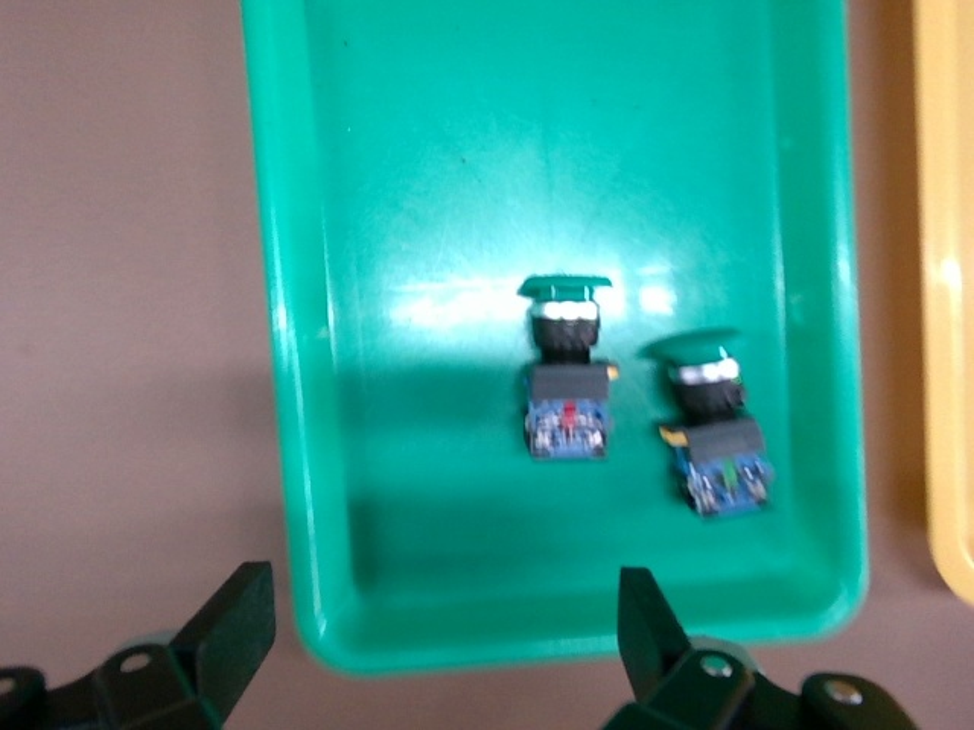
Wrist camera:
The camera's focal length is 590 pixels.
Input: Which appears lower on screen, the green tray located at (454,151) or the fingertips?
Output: In the photo, the fingertips appear lower than the green tray located at (454,151).
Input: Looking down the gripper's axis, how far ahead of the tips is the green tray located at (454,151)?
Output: About 12.4 centimeters, forward only.
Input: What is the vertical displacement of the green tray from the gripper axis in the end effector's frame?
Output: Move 14.6 centimeters up.
